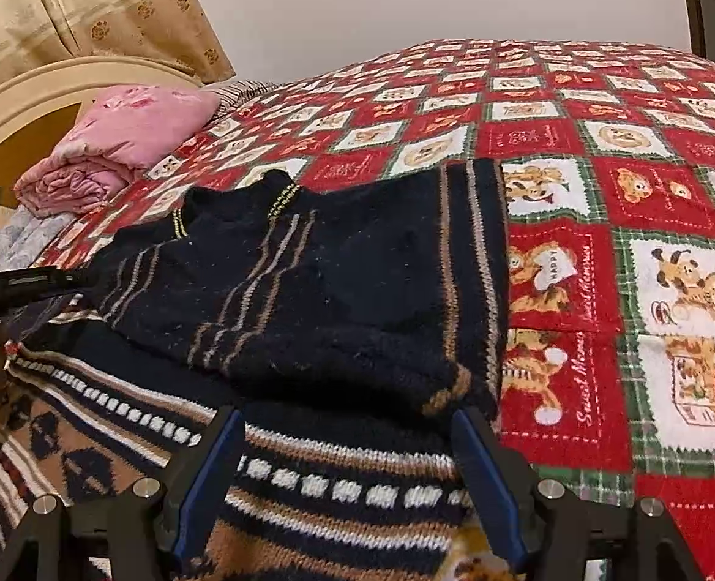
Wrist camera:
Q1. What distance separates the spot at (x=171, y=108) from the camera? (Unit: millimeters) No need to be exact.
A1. Approximately 904 mm.

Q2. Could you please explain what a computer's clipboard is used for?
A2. It temporarily holds data that has been copied or cut so that it can be pasted elsewhere.

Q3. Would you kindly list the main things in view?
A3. Knitted sweater, bedspread, pink bedding, headboard, curtain, gripper

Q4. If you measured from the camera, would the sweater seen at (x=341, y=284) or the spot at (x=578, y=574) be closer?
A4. It's the spot at (x=578, y=574).

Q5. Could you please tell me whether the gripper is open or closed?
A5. The gripper is open.

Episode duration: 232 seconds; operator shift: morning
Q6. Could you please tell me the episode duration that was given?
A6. The episode duration is 232 seconds.

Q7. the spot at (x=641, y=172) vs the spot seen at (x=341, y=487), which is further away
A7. The spot at (x=641, y=172), I'd say.

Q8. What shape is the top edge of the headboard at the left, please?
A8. Curved, like an arch

